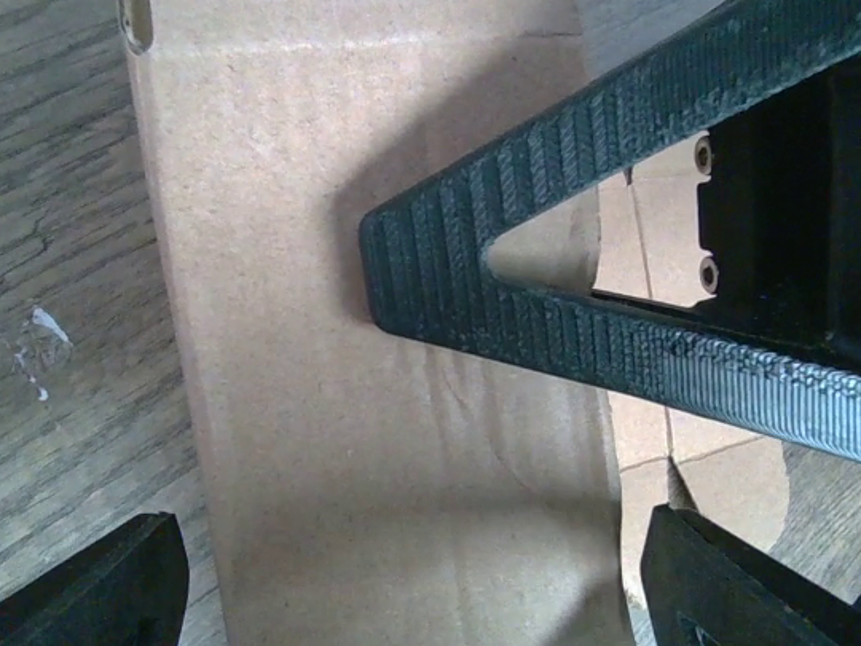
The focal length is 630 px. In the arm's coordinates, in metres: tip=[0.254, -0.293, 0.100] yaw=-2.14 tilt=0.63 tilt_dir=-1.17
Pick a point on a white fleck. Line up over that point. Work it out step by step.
White fleck: at (42, 318)
Going straight down, the gripper lands at: (415, 547)
Offset right in the image ~ -0.065 m
Offset up in the image ~ 0.040 m
Image right, in the arm's axes = (cos(yaw), sin(yaw)) = (cos(-2.14), sin(-2.14)) = (-0.539, -0.842)
Image up, in the arm's axes = (-sin(yaw), cos(yaw)) = (0.842, -0.539)
Move = offset right * image right + offset up * image up = -0.065 * (-0.539, -0.842) + 0.040 * (0.842, -0.539) = (0.069, 0.033) m
Goal = tip + move = (0.254, -0.293) + (0.069, 0.033) = (0.323, -0.260) m
Length of the move = sqrt(0.069**2 + 0.033**2) = 0.076 m
Already lined up (within 0.02 m)? 0.076 >= 0.02, so no
